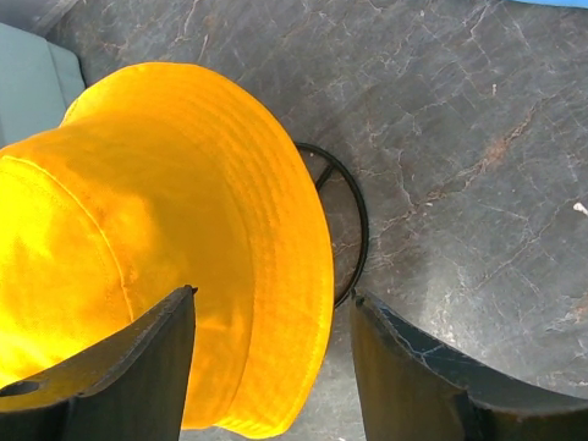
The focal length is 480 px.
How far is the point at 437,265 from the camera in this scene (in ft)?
1.041

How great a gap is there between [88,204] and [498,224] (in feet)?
0.760

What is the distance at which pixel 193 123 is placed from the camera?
0.826ft

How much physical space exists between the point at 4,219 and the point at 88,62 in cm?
43.6

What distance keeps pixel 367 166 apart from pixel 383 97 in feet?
0.160

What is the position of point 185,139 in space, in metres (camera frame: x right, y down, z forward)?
(-0.056, -0.041, 0.246)

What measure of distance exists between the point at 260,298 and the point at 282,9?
0.250m

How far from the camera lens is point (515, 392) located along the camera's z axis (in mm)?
71

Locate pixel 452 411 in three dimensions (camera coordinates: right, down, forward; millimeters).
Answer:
(21, 25, 63)

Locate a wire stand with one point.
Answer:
(356, 230)

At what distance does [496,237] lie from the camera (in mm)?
295

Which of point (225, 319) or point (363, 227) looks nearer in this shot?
point (225, 319)

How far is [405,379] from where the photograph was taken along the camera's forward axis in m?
0.085

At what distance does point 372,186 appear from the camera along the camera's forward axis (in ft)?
1.133

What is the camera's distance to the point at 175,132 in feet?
0.807

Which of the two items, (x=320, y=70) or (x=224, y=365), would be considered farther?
(x=320, y=70)

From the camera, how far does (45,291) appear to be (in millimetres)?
191

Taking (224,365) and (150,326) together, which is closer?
(150,326)
